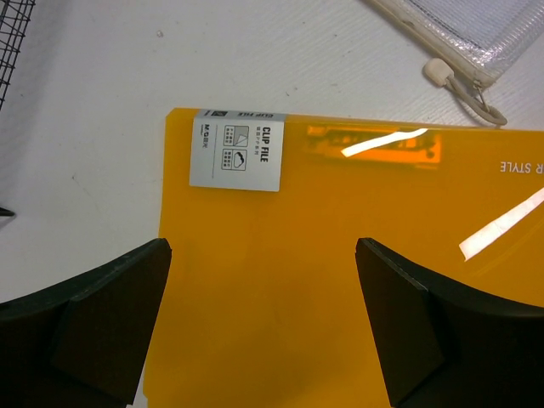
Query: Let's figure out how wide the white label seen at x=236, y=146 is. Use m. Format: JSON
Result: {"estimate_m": 0.069}
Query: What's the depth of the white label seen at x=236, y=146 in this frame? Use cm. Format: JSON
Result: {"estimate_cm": 24.9}
